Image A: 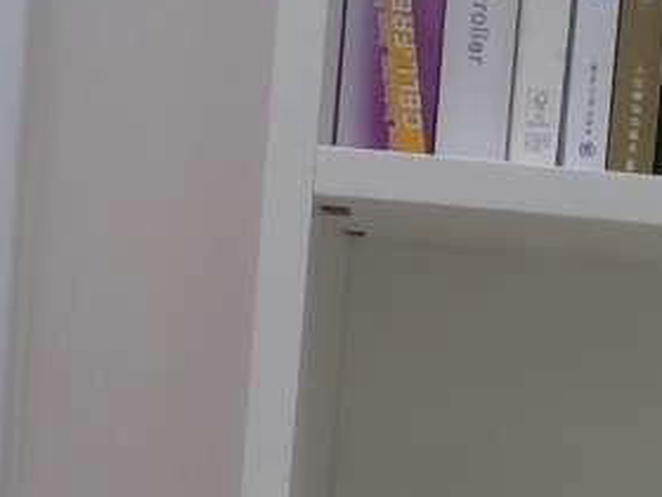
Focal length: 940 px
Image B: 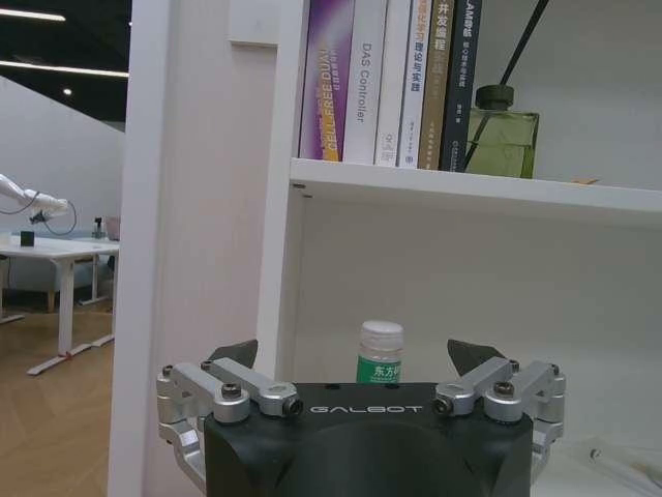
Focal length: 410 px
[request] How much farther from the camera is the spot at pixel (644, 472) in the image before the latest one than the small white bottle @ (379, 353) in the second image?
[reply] 19.1 cm
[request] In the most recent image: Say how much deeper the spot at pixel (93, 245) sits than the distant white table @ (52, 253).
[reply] about 65.3 cm
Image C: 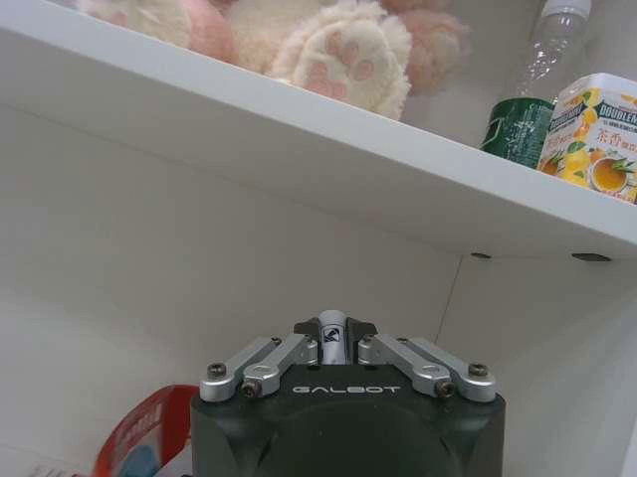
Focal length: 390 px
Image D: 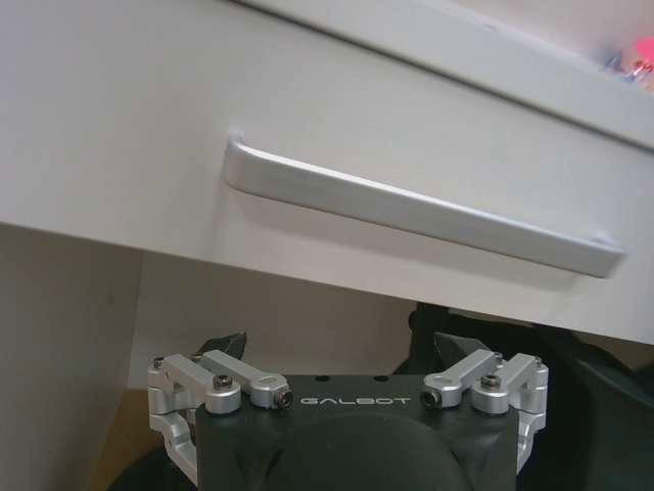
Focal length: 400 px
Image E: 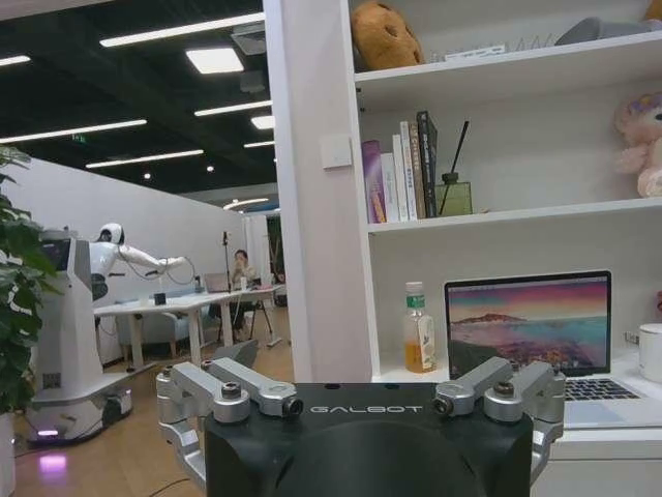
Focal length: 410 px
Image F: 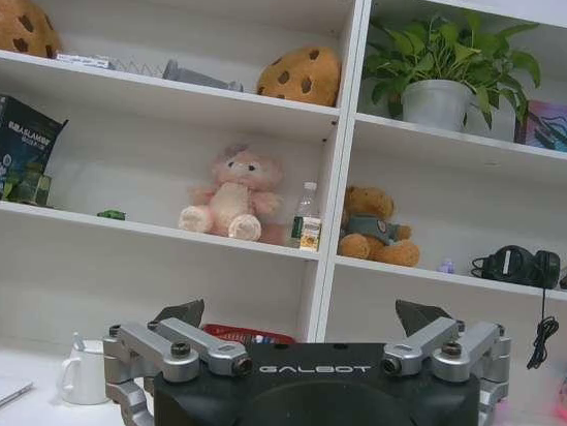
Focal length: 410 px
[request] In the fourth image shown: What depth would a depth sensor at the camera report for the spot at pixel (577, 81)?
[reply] about 20.3 cm
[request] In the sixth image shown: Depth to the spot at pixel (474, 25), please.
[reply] about 100.6 cm
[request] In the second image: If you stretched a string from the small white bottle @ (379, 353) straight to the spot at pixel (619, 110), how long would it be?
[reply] about 51.0 cm
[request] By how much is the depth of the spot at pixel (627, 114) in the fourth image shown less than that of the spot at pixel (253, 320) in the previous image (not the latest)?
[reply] 510.6 cm
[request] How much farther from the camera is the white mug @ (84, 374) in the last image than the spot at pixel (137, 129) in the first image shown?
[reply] 11.9 cm
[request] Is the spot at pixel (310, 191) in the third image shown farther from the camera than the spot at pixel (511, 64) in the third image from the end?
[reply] yep
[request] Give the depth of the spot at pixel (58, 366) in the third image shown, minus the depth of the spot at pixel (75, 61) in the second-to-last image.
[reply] -408.8 cm
